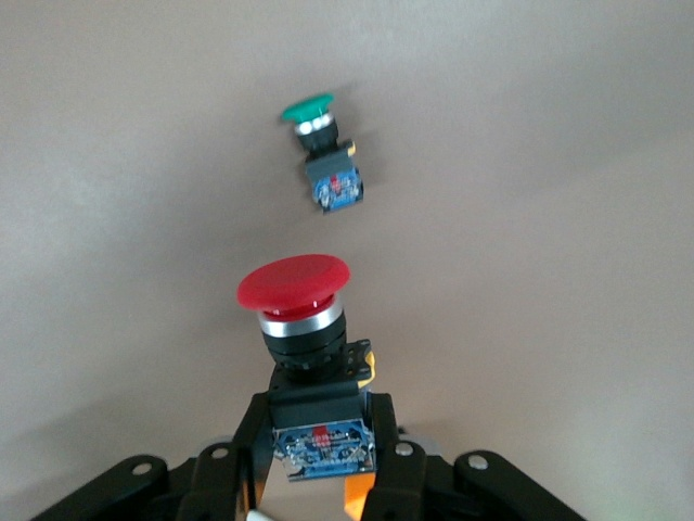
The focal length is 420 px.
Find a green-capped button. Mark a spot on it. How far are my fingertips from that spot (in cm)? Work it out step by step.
Where the fingertips would meet: at (322, 415), depth ≈ 16.4 cm
Green-capped button: at (309, 109), depth ≈ 27.9 cm
Ahead = object depth − fingertip depth = 27.9 − 16.4 = 11.5 cm
Right of the fingertips ≈ -1.6 cm
Down from the fingertips ≈ -16.2 cm
Distance = √(ahead² + right² + down²) = √(11.5² + (-1.6)² + (-16.2)²) = 19.9 cm
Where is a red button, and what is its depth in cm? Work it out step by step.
Position in the image: (293, 288)
Edges: (242, 305), (348, 270)
Size in pixels = √((348 − 242)² + (305 − 270)²) = 112 px
True size ≈ 3.9 cm
Depth = focal length × true size ÷ size in pixels = 420 × 3.9 ÷ 112 = 14.6 cm
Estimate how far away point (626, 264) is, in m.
0.360
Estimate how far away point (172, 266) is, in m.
0.361
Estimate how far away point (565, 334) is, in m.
0.390
